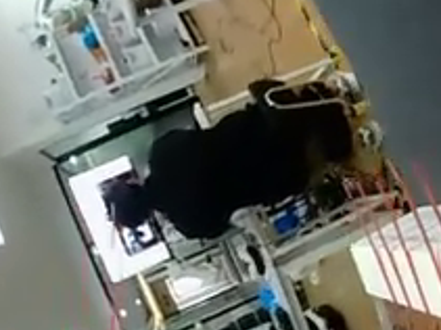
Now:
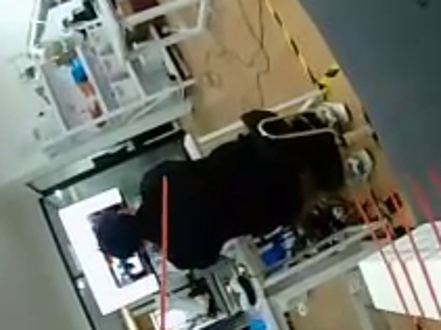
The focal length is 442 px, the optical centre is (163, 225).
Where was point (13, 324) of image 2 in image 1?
[26, 291]
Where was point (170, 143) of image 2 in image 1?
[181, 110]
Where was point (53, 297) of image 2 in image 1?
[67, 264]
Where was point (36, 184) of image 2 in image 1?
[50, 151]
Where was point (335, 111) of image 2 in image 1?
[346, 80]
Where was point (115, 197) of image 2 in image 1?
[126, 165]
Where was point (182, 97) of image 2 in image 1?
[196, 63]
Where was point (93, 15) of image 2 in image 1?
out of view
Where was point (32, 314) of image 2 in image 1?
[45, 281]
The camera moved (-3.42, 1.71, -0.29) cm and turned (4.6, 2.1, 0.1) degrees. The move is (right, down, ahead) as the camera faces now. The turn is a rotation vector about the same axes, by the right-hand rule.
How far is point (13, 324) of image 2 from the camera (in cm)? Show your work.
Match in image 1: (26, 291)
Lens distortion: too large to triangulate
Depth ≈ 402.8 cm
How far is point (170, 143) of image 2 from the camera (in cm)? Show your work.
Match in image 1: (181, 110)
Lens distortion: small
Corrected for the turn = (181, 110) rotated by (-4.6, -2.1, -0.1) degrees = (164, 147)
Disparity in x = 164 − 170 = -6 px, too small to triangulate
Depth ≈ 615.0 cm
